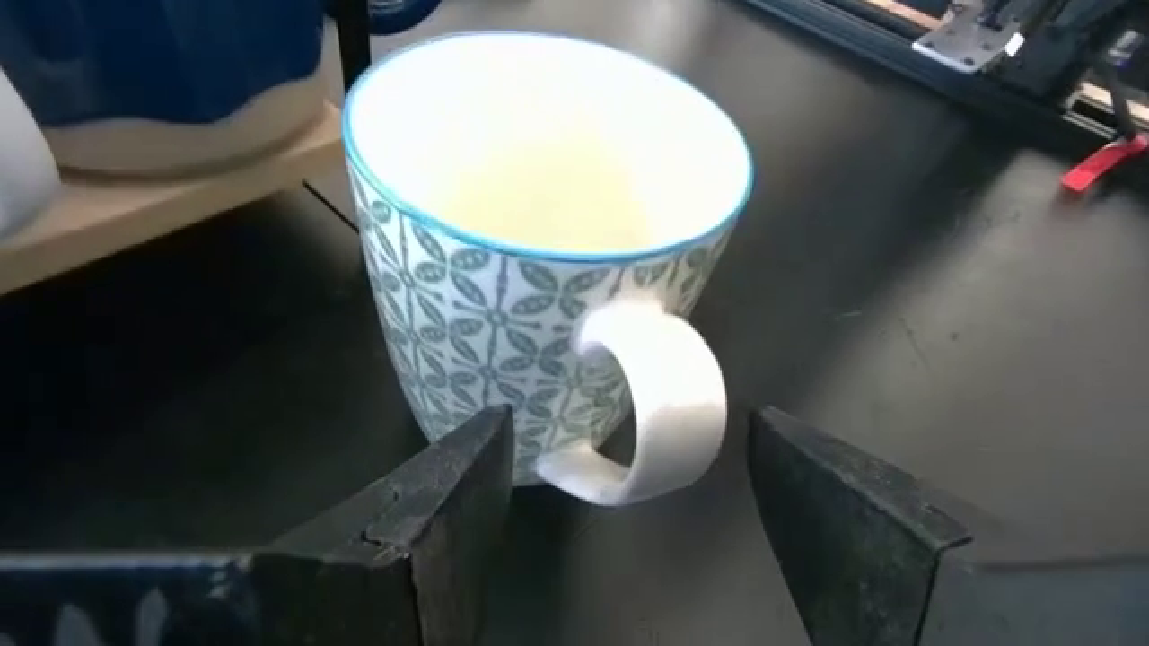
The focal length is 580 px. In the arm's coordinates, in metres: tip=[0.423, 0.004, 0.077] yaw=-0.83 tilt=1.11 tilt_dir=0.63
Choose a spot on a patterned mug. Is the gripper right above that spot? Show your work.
Patterned mug: pixel (544, 331)
Going straight down, the gripper lands at: (633, 429)
Error right in the image ≈ -0.018 m
Error up in the image ≈ 0.013 m
Image right, in the arm's axes = (cos(yaw), sin(yaw)) = (cos(-0.83), sin(-0.83)) = (0.675, -0.738)
Image up, in the arm's axes = (-sin(yaw), cos(yaw)) = (0.738, 0.675)
Move = error right * image right + error up * image up = -0.018 * (0.675, -0.738) + 0.013 * (0.738, 0.675) = (-0.003, 0.022) m
Goal = tip + move = (0.423, 0.004) + (-0.003, 0.022) = (0.420, 0.026) m
Length of the move = sqrt((-0.003)^2 + 0.022^2) = 0.022 m
Lined up (within 0.02 m)? 0.022 >= 0.02, so no
